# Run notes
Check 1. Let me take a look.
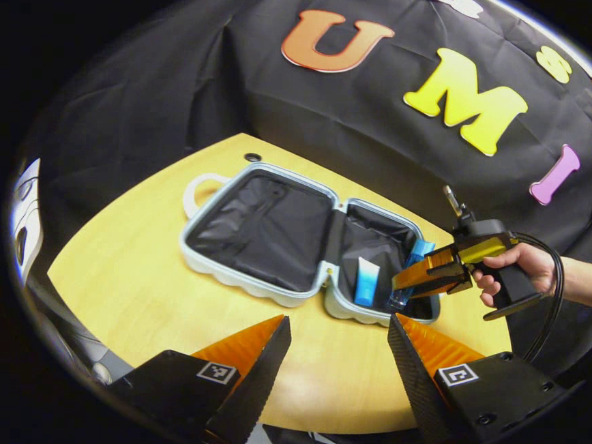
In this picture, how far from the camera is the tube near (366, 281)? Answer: 0.359 m
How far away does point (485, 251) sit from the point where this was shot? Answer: 0.180 m
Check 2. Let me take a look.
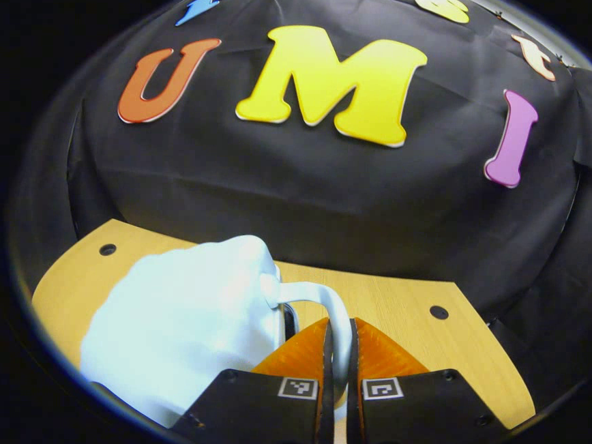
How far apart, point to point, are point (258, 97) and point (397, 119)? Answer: 0.220 m
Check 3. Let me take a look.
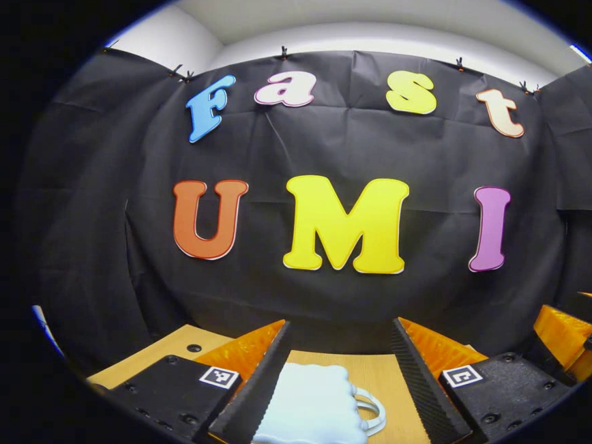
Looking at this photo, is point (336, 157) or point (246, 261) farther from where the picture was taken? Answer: point (246, 261)
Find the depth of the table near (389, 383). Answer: 0.363 m
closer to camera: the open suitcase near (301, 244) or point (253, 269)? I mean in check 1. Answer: point (253, 269)
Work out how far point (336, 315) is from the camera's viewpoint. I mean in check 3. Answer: 0.466 m
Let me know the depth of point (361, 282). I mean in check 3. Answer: 0.447 m
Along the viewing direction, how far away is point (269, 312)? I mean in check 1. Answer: 0.287 m
